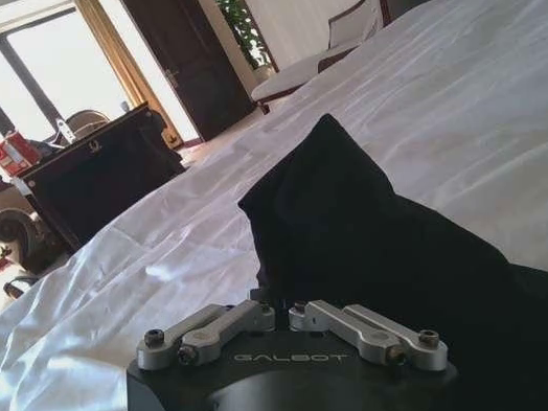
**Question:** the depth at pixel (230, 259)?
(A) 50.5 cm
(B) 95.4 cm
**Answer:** (A) 50.5 cm

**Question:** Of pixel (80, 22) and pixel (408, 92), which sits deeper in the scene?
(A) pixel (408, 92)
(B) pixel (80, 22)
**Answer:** (B) pixel (80, 22)

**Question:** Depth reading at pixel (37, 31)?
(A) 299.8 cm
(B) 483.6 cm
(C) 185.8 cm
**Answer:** (B) 483.6 cm

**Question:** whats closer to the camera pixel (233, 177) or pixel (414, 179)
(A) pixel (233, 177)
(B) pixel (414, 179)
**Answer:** (B) pixel (414, 179)

